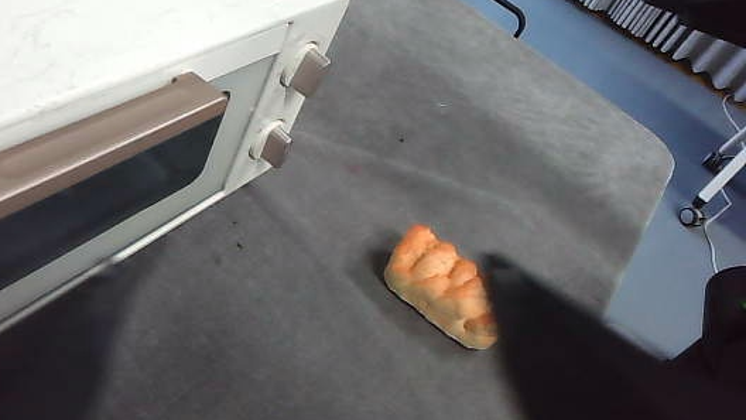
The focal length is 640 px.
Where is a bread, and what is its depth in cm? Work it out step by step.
Pixel: (444, 284)
Opposite edges: (425, 319), (471, 260)
Size in the image = sqrt((471 - 425)**2 + (319 - 260)**2) = 75 px
Actual size ~ 6.0 cm
Distance from the camera = focal length * actual size / size in the image = 640 * 6.0 / 75 = 51.2 cm
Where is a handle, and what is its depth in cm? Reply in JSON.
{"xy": [75, 152], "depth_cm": 26.8}
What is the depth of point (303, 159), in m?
0.606
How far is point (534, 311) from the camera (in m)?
0.095
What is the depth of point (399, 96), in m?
0.739
